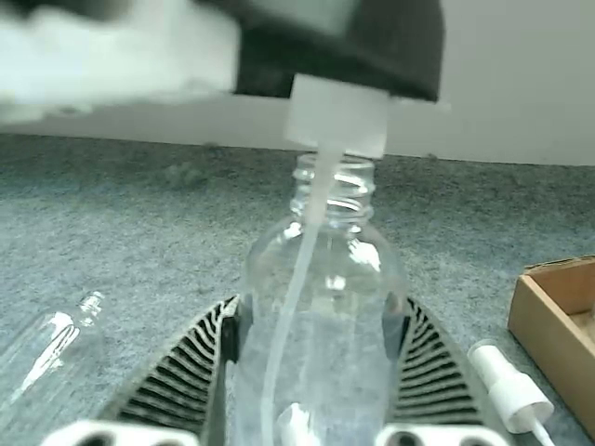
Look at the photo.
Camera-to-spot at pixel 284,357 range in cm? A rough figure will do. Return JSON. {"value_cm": 11}
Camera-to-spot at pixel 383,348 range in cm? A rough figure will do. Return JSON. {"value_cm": 11}
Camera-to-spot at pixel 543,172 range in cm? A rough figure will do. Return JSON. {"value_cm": 39}
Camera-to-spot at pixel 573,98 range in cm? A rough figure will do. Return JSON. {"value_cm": 37}
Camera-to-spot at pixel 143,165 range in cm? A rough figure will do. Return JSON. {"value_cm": 46}
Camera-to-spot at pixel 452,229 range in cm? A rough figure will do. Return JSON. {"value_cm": 33}
